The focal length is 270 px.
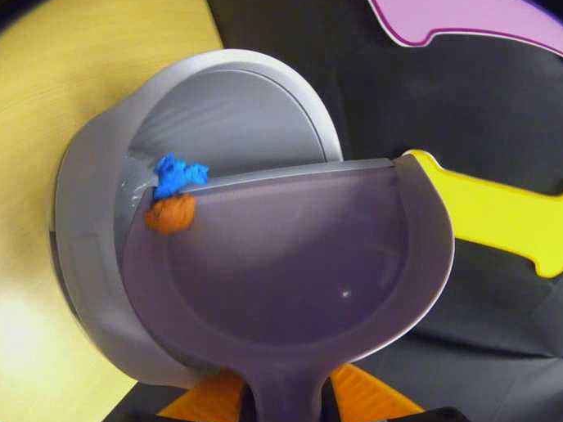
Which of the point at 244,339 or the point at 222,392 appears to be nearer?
the point at 222,392

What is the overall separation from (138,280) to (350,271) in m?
0.137

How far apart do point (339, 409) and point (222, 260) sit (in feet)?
0.430

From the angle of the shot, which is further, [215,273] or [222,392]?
[215,273]

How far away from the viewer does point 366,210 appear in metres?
0.180

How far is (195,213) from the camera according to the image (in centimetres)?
18.5

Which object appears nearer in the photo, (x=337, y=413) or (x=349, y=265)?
(x=337, y=413)

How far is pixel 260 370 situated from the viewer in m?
0.109

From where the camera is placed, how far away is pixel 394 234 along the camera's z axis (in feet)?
0.562

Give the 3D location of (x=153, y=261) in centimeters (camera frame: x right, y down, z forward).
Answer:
(-8.7, 3.6, 16.0)

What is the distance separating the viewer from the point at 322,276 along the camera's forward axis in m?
0.168

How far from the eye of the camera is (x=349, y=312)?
0.498 feet

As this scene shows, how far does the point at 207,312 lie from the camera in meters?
0.157

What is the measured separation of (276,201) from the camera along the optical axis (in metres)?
0.184

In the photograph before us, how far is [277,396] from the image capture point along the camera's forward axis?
8.9 centimetres

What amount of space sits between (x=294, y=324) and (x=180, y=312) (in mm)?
74

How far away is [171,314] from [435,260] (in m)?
0.165

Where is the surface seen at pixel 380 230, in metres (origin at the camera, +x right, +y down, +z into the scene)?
(0.069, 0.014, 0.174)

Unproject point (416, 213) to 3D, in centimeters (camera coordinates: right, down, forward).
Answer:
(9.3, 0.0, 16.5)

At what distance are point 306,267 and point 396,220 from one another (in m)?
0.075
